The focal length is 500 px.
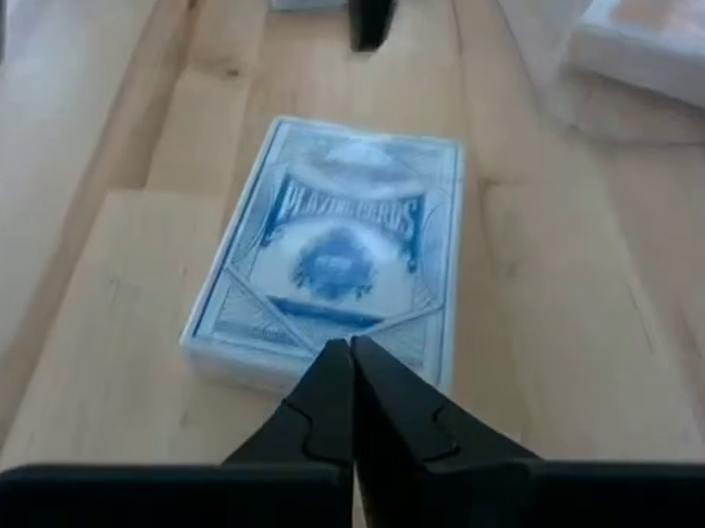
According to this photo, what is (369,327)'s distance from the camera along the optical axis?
0.394 ft

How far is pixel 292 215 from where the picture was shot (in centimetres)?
13.8

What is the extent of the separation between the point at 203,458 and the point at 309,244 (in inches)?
2.37

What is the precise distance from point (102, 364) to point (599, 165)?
0.185 metres

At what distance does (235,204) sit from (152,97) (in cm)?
7.3

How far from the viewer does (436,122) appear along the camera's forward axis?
204mm

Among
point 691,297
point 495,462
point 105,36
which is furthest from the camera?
point 105,36

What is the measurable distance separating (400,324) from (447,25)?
0.608ft

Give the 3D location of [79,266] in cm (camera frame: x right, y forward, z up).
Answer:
(-8.7, 14.9, -0.1)

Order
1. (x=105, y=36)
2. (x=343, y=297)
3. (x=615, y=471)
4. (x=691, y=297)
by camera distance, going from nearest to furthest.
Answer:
(x=615, y=471), (x=343, y=297), (x=691, y=297), (x=105, y=36)

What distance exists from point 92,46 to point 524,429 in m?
0.237

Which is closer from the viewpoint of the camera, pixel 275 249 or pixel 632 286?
pixel 275 249

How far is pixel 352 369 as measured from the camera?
8.9cm

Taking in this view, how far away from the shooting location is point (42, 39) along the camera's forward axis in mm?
224

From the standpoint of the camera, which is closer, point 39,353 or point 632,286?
point 39,353

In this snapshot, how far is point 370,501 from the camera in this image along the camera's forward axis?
0.277 feet

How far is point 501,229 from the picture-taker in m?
0.172

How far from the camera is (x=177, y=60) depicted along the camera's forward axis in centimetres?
21.9

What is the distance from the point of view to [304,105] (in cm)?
20.5

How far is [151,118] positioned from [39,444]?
0.426 feet

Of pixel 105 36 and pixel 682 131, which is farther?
pixel 105 36

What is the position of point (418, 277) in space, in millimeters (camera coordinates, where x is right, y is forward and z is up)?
(17, 131, -3)

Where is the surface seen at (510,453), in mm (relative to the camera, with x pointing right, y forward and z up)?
(19, 62, -23)
